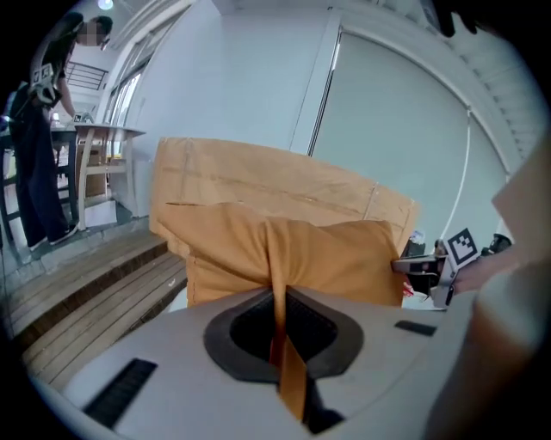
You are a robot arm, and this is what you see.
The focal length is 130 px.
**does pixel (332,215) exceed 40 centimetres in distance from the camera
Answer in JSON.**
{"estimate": true}

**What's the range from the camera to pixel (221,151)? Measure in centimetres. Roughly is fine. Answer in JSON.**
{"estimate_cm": 72}

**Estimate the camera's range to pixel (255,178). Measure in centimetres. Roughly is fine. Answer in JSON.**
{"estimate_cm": 73}

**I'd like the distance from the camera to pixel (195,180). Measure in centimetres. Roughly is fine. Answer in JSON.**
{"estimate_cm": 78}

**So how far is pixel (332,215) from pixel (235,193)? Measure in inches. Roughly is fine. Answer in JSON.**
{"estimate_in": 23}

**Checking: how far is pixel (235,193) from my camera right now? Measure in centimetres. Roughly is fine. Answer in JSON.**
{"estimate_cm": 77}

